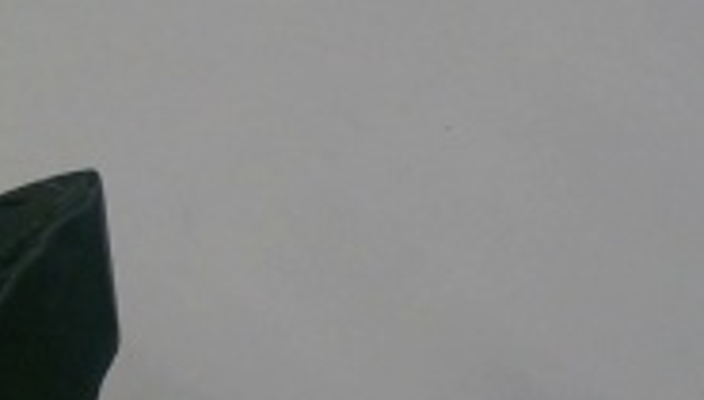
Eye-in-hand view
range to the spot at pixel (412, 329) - 19 cm.
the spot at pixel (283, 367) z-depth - 18 cm.
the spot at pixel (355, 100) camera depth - 25 cm.
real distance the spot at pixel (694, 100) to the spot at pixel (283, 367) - 19 cm.
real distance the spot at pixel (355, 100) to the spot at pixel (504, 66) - 6 cm.
